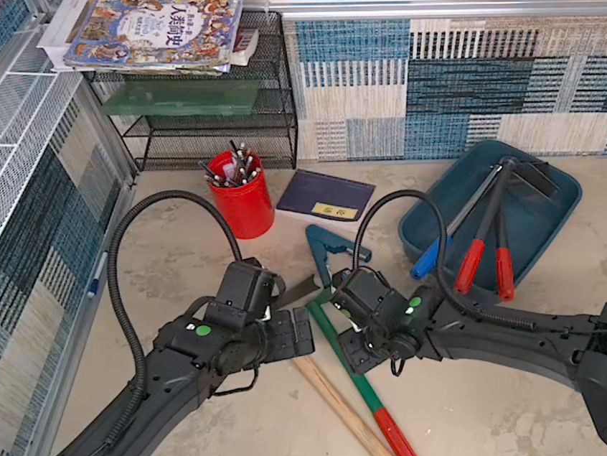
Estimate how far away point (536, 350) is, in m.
0.535
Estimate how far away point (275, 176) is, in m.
1.224
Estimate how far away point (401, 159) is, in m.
1.267
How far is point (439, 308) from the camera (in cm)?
63.4
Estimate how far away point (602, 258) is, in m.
1.070
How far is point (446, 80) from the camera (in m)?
1.115
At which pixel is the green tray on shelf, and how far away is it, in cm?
(246, 93), 103.7 cm
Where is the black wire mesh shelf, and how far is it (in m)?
(273, 112), 0.977 m
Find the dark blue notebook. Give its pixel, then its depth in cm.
(314, 199), 115.8 cm
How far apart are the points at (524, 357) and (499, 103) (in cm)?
73.5
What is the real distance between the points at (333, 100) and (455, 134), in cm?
28.7
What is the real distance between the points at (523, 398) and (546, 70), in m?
0.641
